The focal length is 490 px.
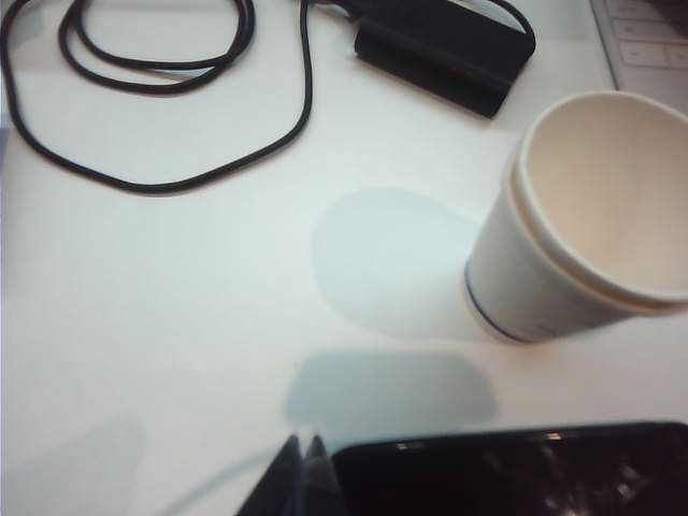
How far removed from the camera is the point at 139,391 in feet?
0.654

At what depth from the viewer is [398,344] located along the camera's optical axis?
0.219 m

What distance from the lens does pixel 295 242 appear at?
233 millimetres

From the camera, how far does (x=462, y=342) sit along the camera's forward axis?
0.222 metres

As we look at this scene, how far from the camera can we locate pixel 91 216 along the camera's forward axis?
22.8cm

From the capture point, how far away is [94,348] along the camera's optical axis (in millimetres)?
204

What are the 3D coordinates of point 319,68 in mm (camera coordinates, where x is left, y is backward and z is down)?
(19, -278, -109)

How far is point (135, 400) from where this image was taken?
0.198 metres

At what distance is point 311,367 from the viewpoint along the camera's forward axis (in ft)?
0.691

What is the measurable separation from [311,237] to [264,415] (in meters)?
0.084

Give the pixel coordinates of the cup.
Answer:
[587, 219]

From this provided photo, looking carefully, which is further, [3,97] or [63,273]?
[3,97]

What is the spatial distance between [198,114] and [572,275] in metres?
0.201

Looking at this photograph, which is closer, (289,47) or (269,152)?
(269,152)

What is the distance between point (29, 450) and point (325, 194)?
0.538 feet

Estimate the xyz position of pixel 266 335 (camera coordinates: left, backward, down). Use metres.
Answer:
(0.038, -0.214, 0.034)

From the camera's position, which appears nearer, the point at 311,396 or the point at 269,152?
the point at 311,396

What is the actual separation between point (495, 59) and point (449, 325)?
148 mm

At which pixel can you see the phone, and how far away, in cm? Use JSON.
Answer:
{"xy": [516, 472], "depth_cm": 19.2}
